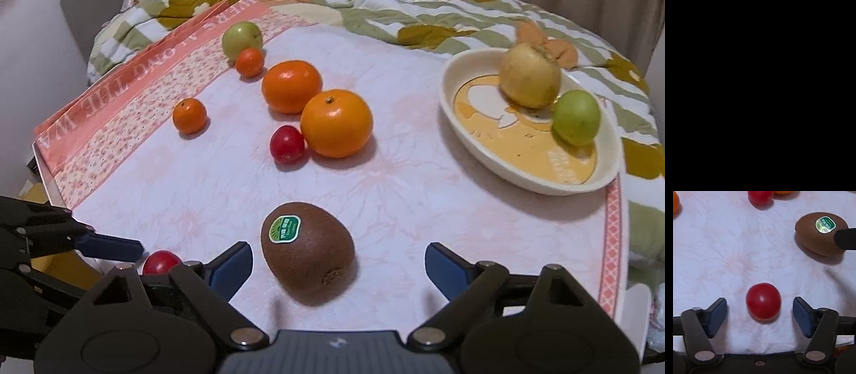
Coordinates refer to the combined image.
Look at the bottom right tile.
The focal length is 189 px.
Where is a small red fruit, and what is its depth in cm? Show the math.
Pixel: (763, 301)
Endpoints: (745, 302), (781, 302)
Span in the image = 781 - 745 = 36 px
Real span ~ 2.9 cm
Depth = focal length * real span / span in the image = 189 * 2.9 / 36 = 15.2 cm
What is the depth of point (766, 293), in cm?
14.9
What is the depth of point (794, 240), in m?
0.219
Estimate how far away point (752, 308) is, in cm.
14.9
